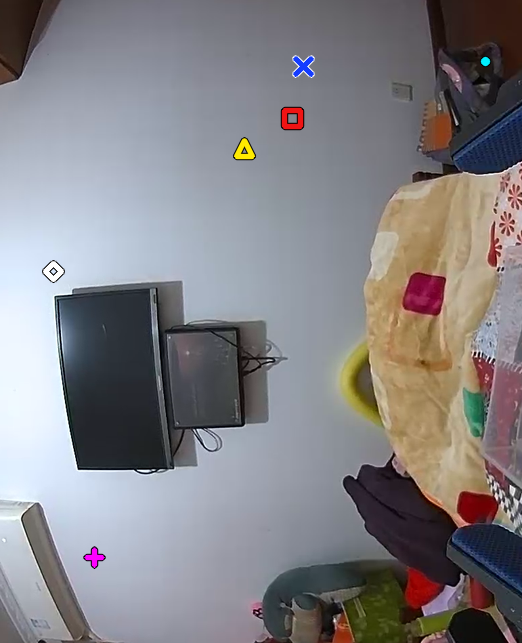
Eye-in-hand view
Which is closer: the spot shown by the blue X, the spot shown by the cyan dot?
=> spot shown by the cyan dot
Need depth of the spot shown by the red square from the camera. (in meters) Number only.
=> 1.60
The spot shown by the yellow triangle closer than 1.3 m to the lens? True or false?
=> false
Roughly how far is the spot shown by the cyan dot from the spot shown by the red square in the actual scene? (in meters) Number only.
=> 0.81
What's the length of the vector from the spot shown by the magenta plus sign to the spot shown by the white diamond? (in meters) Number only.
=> 1.34
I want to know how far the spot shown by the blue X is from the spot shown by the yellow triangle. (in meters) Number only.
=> 0.47
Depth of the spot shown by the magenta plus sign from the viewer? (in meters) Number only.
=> 1.72
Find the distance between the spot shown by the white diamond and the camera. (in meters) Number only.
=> 1.61
